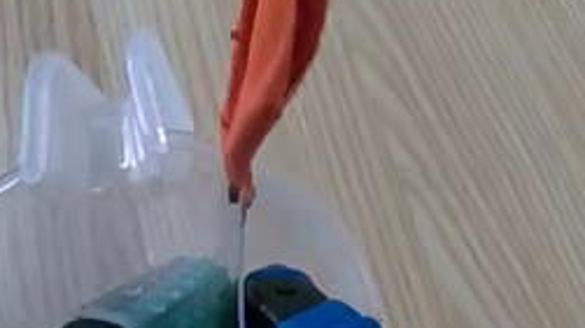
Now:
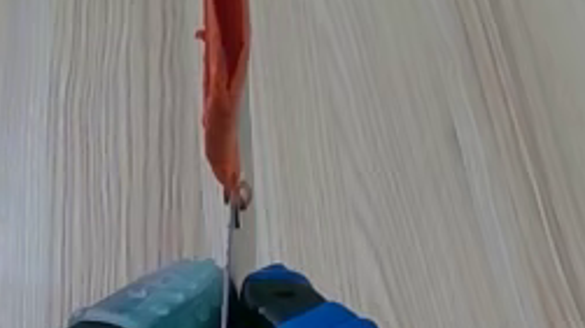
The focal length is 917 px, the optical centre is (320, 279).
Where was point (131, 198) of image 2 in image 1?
out of view
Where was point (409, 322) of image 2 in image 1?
[382, 10]
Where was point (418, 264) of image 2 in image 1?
out of view
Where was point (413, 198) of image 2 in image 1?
out of view
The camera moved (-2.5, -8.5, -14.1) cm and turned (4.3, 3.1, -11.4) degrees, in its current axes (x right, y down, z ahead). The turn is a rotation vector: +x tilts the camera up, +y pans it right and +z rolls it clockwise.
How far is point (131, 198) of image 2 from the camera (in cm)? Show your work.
Match in image 1: out of view, so can't triangulate
Depth by eye ~ 49.2 cm
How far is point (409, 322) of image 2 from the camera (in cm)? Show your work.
Match in image 1: (382, 10)
Lens distortion: small
With the camera's turn undone = (382, 10) rotated by (-4.3, -3.1, 11.4) degrees = (376, 96)
Shift in y = 96 - 322 = -226 px
Pixels from centre = 96 - 279 = -183 px
Depth = (focal length * move down - pixels from centre * move ahead) / shift = (917 * (-8.5) - (-183) * (-14.1)) / (-226) = (-7794.5 - 2580.3) / (-226) = -10374.8 / (-226) = 45.9 cm
